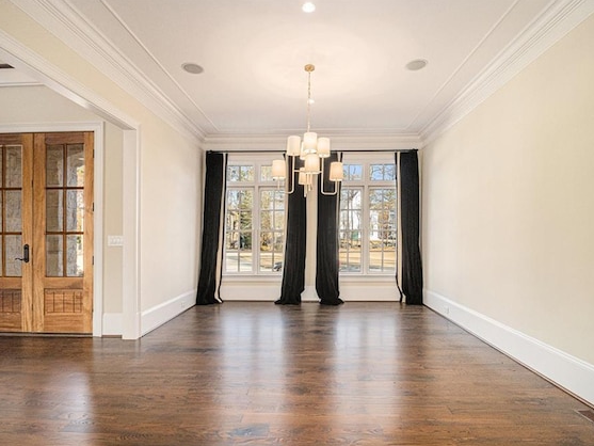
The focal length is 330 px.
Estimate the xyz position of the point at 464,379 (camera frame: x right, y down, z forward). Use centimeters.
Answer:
(142, 132, 281)

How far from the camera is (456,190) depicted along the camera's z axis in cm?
460

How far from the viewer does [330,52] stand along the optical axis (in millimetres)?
3242

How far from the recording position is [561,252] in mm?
2663

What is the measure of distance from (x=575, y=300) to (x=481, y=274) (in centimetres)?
138

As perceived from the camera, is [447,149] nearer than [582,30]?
No

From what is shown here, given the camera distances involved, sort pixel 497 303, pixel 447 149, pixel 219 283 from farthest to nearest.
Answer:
pixel 219 283 > pixel 447 149 > pixel 497 303

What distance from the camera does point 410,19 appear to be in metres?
2.74

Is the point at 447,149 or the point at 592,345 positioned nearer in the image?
the point at 592,345

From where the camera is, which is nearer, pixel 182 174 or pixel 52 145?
pixel 52 145

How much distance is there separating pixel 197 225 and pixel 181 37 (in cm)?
363

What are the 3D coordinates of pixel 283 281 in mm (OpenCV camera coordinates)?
(-248, 1045, 5980)

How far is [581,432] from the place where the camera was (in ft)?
6.75

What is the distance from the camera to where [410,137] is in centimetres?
596

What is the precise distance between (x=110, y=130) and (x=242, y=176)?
8.76 ft

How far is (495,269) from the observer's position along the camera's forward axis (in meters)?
3.60

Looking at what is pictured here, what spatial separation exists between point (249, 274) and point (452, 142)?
4.06 metres

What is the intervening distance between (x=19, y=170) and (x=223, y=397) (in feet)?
12.5

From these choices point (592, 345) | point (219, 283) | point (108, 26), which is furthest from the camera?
point (219, 283)

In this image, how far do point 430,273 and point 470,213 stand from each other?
1.74 meters

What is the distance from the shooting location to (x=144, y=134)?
13.5 feet

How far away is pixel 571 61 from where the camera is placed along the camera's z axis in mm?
2586

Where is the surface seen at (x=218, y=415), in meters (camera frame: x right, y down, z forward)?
(-0.53, 1.30, 2.25)
